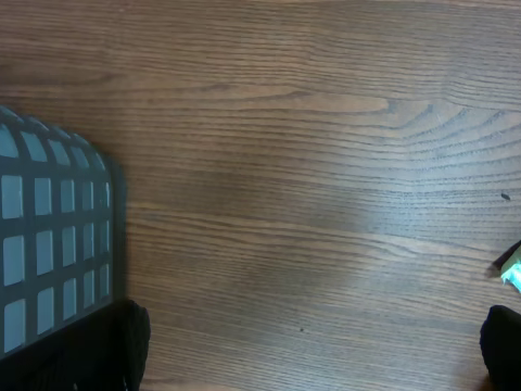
Operator: To back away from the grey grid basket near (39, 199), should the gripper move toward the left or right side of the image?
Robot: right
Operator: Which side border of the image, left or right, has less space between it and the grey grid basket near (39, 199)?
Robot: left
